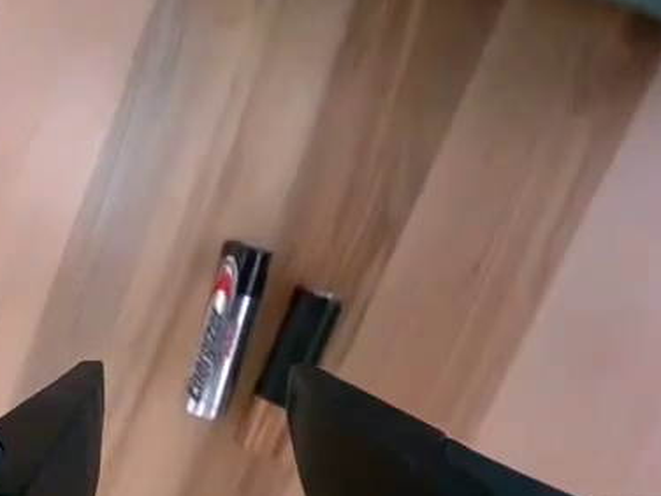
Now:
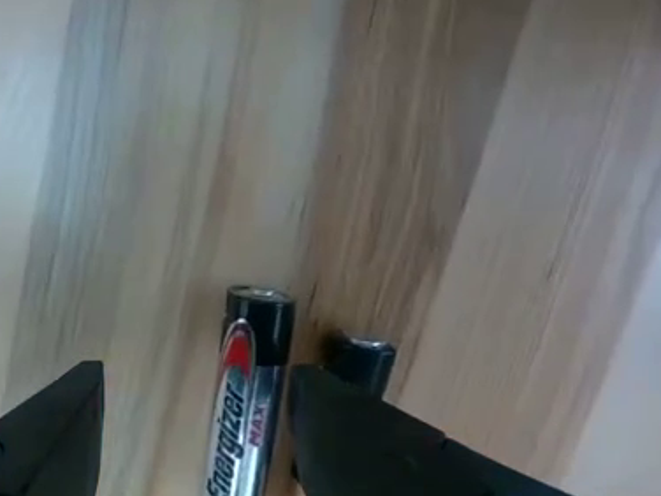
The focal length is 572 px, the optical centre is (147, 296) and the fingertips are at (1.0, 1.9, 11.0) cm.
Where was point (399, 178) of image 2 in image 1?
[365, 181]
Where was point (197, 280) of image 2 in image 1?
[204, 231]
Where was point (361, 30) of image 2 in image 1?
[349, 70]
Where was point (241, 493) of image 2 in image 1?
[213, 391]
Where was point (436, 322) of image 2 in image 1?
[383, 292]
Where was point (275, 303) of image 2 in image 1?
[257, 250]
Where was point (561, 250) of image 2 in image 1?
[488, 250]
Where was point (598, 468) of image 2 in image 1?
[510, 418]
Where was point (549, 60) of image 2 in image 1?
[490, 110]
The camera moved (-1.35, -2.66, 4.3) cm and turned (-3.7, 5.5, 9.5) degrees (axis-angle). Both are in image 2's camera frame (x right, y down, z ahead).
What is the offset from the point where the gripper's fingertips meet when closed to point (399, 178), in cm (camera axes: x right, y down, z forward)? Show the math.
In image 1: (365, 181)
Lens distortion: small
With the camera's turn undone = (365, 181) rotated by (3.7, -5.5, -9.5) degrees = (283, 116)
Parallax in x = 283 - 399 = -116 px
Pixels from centre = 283 - 147 = 136 px
Depth = (focal length * move right - pixels from centre * move ahead) / parallax = (572 * (-1.35) - 136 * 4.3) / (-116) = (-772.2 - 584.8) / (-116) = -1357 / (-116) = 11.7 cm
Right of the camera = (x - centre x) * depth / focal length = (399 - 147) * 11.7 / 572 = 5.2 cm
Down from the camera = (y - centre y) * depth / focal length = (178 - 296) * 11.7 / 572 = -2.4 cm
From the fingertips = (right, down, depth) - fingertips = (5.2, -2.4, 11.7) - (1.0, 1.9, 11.0) = (4.2, -4.3, 0.7) cm
Is that point where the fingertips would close? no
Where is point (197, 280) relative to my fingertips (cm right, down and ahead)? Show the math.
In image 1: (204, 231)
Lens distortion: small
With the camera's turn undone = (204, 231) rotated by (3.7, -5.5, -9.5) degrees = (135, 190)
Parallax in y = 190 - 280 = -90 px
Pixels from centre = 190 - 296 = -106 px
Depth = (focal length * move down - pixels from centre * move ahead) / parallax = (572 * (-2.66) - (-106) * 4.3) / (-90) = (-1521.52 - (-455.8)) / (-90) = -1065.72 / (-90) = 11.8 cm
Right of the camera = (x - centre x) * depth / focal length = (197 - 147) * 11.8 / 572 = 1.0 cm
Down from the camera = (y - centre y) * depth / focal length = (280 - 296) * 11.8 / 572 = -0.3 cm
From the fingertips = (right, down, depth) - fingertips = (1.0, -0.3, 11.8) - (1.0, 1.9, 11.0) = (0.0, -2.2, 0.8) cm
Is that point where the fingertips would close? no
